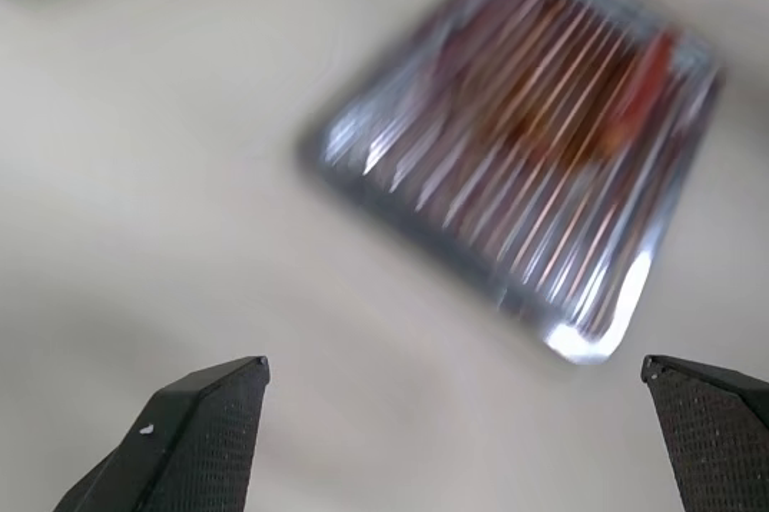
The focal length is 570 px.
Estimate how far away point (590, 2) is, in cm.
30.4
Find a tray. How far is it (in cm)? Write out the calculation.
Pixel: (521, 190)
Edges: (410, 34), (667, 224)
Span in the image = √((667 - 410)² + (224 - 34)²) = 320 px
Physical span ≈ 14.3 cm
Distance = focal length · physical span / span in the image = 570 · 14.3 / 320 = 25.5 cm
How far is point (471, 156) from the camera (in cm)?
23.5
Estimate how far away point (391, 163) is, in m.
0.219
